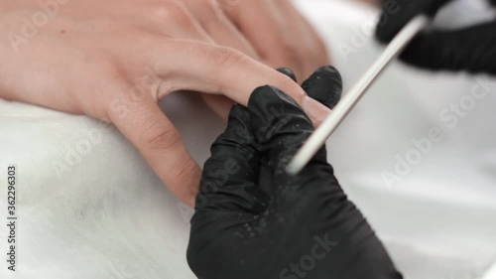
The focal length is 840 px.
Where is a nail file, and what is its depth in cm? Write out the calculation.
Pixel: (355, 94)
Endpoints: (288, 172), (423, 15)
Span in the image = √((423 − 288)² + (172 − 15)²) = 207 px
Real span ≈ 9.5 cm
Distance = focal length × real span / span in the image = 840 × 9.5 / 207 = 38.6 cm
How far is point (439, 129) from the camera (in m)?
0.58
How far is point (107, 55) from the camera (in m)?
0.47
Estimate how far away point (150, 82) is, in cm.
47.1
